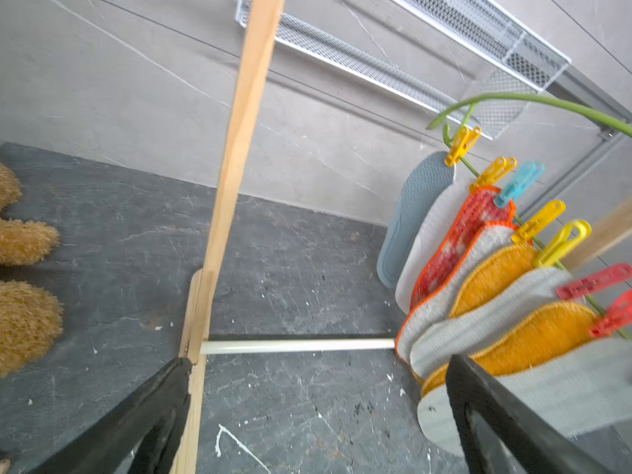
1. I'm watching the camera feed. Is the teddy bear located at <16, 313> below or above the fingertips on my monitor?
above
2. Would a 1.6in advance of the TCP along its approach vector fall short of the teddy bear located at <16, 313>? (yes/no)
yes
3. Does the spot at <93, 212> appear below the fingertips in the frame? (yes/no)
no
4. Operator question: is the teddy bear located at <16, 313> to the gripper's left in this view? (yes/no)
yes
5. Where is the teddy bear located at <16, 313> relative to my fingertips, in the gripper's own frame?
left: 9.5in / down: 2.5in / forward: 3.8in
